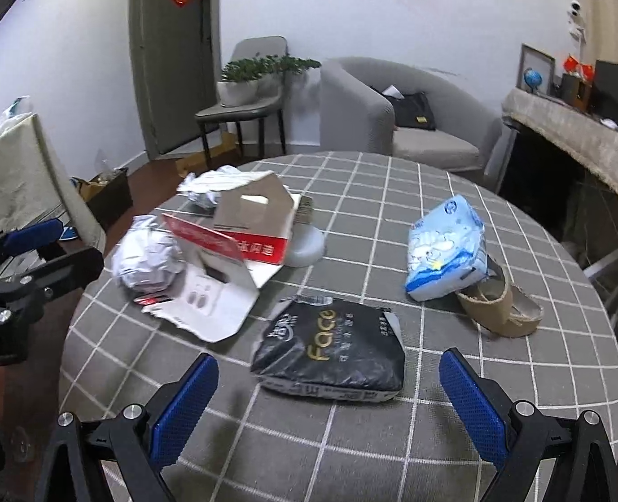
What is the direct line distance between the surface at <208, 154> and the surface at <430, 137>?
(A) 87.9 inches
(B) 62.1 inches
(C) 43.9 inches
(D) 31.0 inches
C
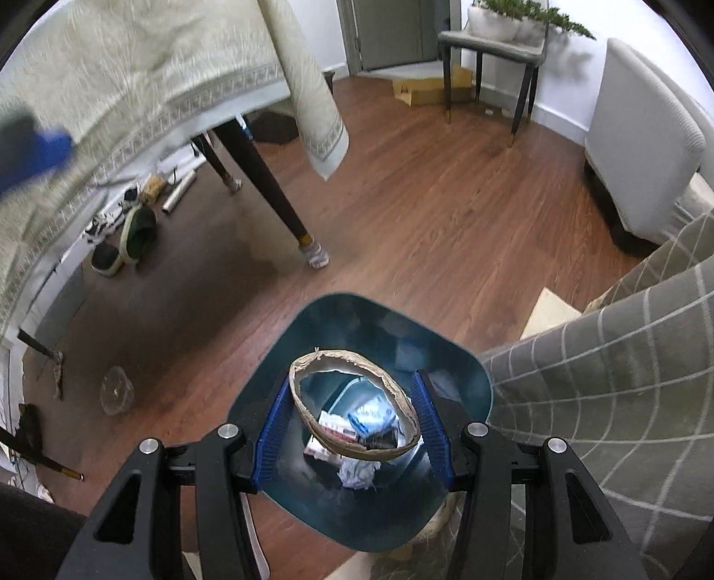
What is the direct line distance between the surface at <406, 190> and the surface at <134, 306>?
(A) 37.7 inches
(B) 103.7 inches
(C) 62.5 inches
A
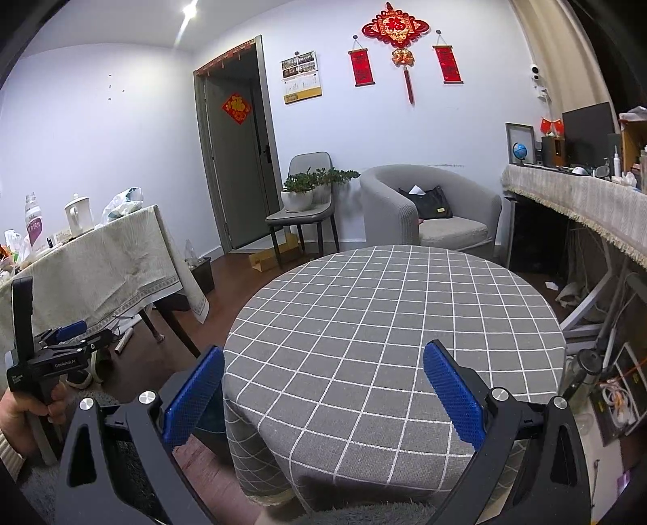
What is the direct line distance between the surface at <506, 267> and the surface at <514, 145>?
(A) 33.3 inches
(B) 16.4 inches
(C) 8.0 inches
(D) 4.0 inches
A
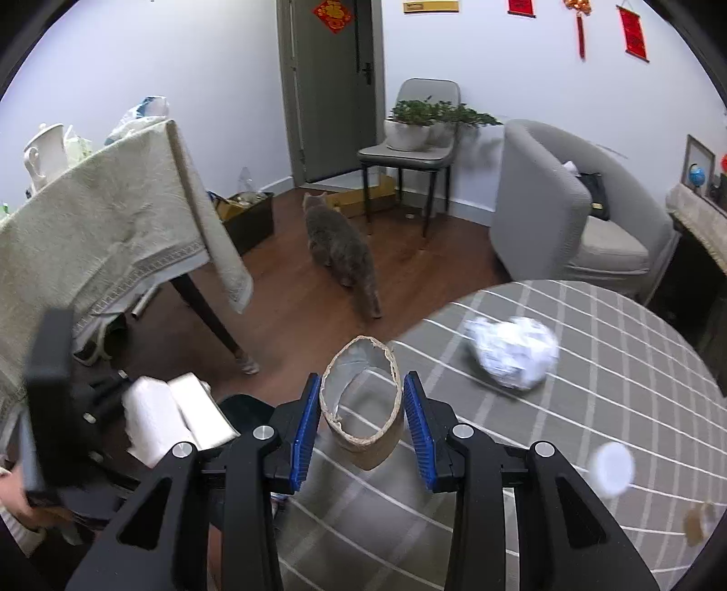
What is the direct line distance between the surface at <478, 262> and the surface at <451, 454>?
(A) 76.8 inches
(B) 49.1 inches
B
